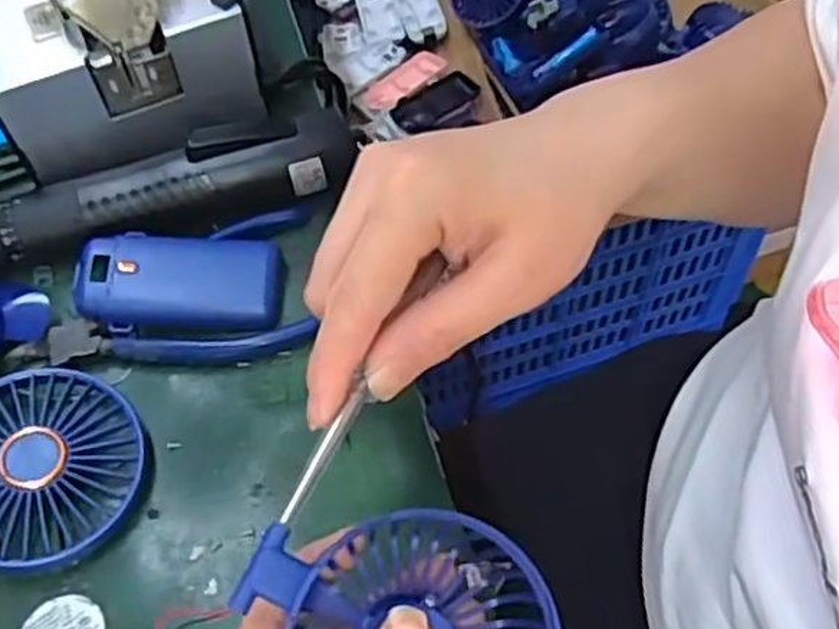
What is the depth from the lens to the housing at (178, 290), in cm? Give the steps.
Edges: (74, 278), (283, 290)
Physical size across the view ≈ 9.9 cm
Size in pixels = √((283 - 74)² + (290 - 278)²) = 209 px
Focal length ≈ 840 px
Depth = focal length × physical size / size in pixels = 840 × 9.9 / 209 = 39.8 cm
